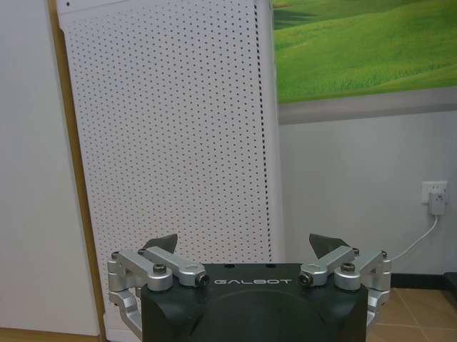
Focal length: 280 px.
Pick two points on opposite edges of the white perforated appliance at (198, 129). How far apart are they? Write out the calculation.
Real span ≈ 53.9 cm
Endpoints: (82, 148), (276, 117)
Apparent span = √((276 − 82)² + (148 − 117)²) = 196 px
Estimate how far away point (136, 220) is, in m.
0.786
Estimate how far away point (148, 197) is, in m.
0.767
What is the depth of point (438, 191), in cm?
103.3
